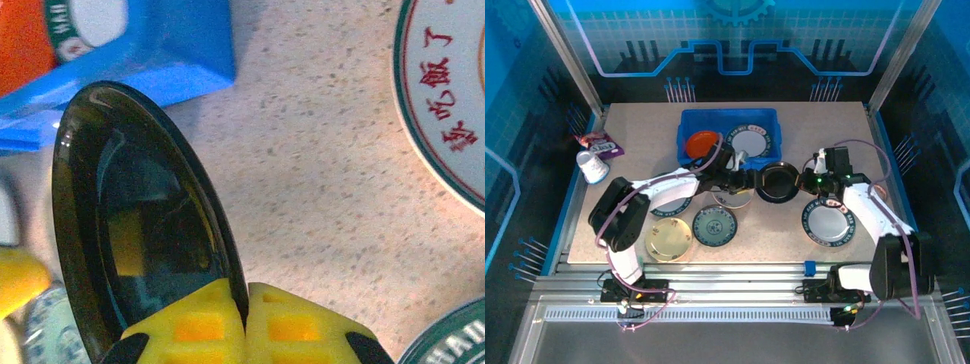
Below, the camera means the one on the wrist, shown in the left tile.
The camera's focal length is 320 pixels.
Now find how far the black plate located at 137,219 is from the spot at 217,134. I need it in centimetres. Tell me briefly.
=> Roughly 10.0 centimetres.
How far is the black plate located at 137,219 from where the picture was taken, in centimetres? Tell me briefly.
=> Roughly 14.8 centimetres from the viewpoint.
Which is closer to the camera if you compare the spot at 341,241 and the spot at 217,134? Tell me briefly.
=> Closer: the spot at 341,241
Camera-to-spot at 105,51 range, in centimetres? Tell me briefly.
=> 13.7 centimetres or so.
